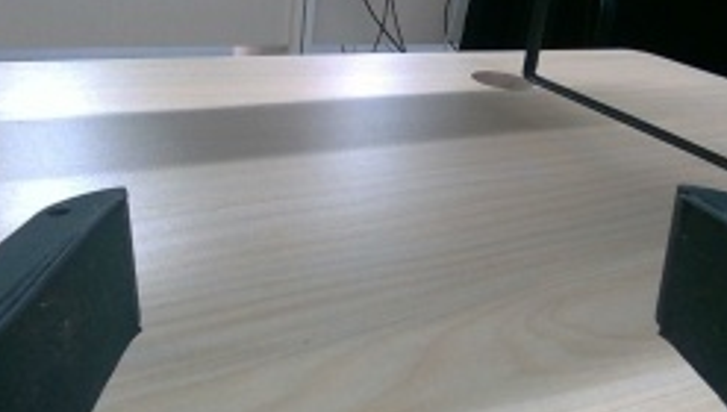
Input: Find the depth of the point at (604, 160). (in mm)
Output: 330 mm
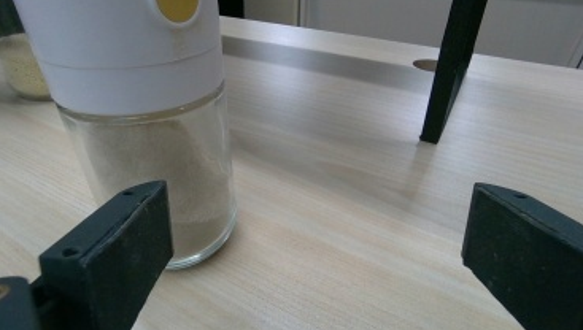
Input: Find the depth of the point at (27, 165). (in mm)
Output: 222 mm
